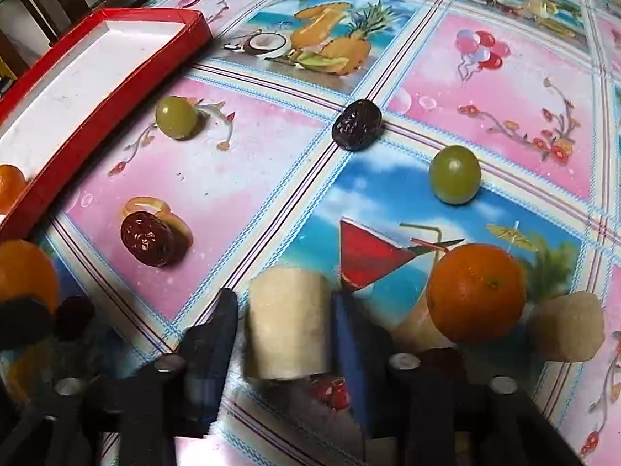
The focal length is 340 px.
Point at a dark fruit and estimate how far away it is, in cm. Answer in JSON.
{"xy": [358, 126], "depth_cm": 15.3}
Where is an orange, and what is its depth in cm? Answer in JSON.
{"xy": [474, 294], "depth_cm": 9.4}
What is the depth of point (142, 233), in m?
0.144
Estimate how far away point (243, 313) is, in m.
0.131
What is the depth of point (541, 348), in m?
0.091
